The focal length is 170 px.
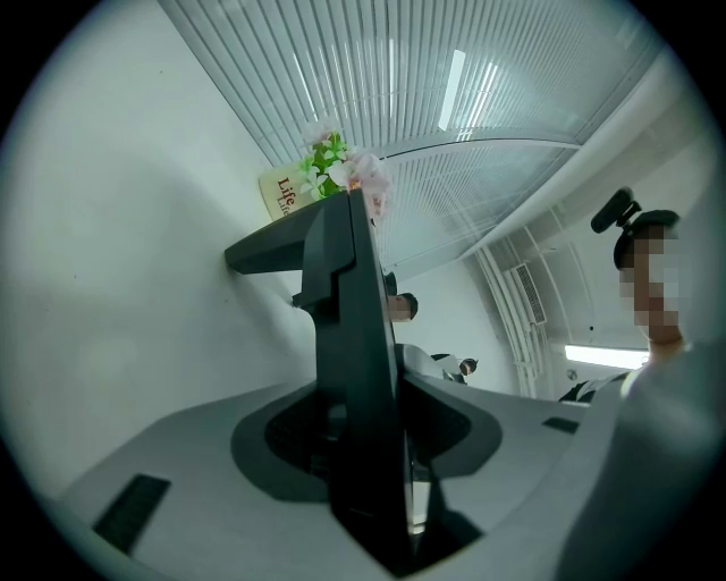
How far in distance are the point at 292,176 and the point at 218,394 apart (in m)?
0.25

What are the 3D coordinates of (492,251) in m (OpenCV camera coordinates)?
(2.036, -0.627, 2.276)

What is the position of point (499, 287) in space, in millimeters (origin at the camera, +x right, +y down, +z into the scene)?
(1936, -51, 2052)

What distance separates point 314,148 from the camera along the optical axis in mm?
168

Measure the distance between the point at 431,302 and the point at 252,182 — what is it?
8.128ft

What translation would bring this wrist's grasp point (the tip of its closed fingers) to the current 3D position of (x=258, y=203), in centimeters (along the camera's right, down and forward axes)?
(-14.7, -17.0, 8.2)

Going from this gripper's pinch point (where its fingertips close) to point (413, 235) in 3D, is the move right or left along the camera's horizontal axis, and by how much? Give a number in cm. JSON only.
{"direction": "right", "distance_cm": 31.1}

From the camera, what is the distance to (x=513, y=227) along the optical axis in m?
1.65

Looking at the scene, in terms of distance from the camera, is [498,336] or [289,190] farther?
[498,336]

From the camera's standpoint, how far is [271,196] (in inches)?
7.92

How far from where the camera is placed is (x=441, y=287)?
7.878 ft

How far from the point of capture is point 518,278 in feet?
5.83

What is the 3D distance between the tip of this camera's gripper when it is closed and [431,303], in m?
2.46

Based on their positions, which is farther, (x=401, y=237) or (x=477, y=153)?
(x=401, y=237)

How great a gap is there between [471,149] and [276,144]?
0.62m

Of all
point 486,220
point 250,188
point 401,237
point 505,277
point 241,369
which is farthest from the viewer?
point 505,277

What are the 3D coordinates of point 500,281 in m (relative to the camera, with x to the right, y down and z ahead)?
(1.906, -0.128, 1.995)

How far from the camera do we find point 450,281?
2418 mm

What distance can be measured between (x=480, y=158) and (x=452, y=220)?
0.54m

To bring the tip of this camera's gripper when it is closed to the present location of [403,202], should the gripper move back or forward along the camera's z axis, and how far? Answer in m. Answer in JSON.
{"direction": "forward", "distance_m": 0.544}

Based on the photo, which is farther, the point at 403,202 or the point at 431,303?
the point at 431,303

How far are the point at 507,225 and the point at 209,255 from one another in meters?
2.28

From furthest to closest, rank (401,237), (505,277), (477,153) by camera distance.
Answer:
(505,277) > (401,237) > (477,153)

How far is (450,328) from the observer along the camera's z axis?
91.47 inches

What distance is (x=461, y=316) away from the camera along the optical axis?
235.3cm

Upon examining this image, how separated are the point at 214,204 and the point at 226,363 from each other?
131 mm

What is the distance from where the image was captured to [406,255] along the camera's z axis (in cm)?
137.1
